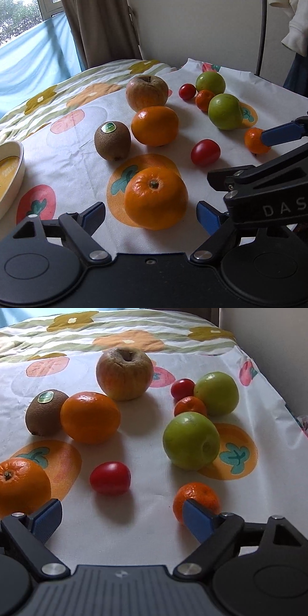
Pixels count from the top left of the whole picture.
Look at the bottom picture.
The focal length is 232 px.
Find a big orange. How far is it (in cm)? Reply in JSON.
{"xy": [18, 486], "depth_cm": 16.4}
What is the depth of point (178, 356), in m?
0.382
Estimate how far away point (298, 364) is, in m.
0.625
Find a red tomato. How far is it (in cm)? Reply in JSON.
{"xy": [110, 478], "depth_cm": 18.8}
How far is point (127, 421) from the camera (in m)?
0.266
